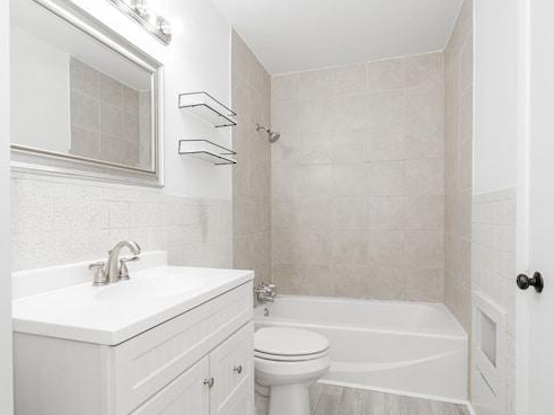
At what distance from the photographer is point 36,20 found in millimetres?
1116

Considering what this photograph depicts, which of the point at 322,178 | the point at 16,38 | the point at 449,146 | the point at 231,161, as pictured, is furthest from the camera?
the point at 322,178

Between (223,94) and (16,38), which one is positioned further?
(223,94)

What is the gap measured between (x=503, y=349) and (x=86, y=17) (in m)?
2.09

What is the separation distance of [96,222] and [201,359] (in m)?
0.65

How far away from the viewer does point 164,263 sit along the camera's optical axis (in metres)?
1.60

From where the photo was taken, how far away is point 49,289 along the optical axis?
107 centimetres

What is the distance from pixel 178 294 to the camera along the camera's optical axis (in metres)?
1.00

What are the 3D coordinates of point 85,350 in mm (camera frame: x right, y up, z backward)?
(-403, -301, -715)

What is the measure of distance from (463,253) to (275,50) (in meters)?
2.02

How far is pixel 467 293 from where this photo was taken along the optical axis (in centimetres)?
202

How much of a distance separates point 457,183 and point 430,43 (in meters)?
1.15

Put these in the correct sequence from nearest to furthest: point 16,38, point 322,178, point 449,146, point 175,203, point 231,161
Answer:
point 16,38 → point 175,203 → point 231,161 → point 449,146 → point 322,178

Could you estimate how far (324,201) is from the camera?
301cm

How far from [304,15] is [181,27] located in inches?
35.9

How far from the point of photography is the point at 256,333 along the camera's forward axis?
1988mm

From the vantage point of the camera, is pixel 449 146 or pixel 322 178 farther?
pixel 322 178

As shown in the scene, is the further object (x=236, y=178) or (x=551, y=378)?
(x=236, y=178)

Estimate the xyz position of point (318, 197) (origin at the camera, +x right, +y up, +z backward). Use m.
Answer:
(0.37, 0.08, -3.03)

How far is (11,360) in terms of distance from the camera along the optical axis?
2.25 ft

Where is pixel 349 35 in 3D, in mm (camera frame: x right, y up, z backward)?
(526, 1246, -2531)

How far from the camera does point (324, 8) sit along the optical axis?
7.26 feet

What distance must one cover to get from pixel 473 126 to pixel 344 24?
44.6 inches
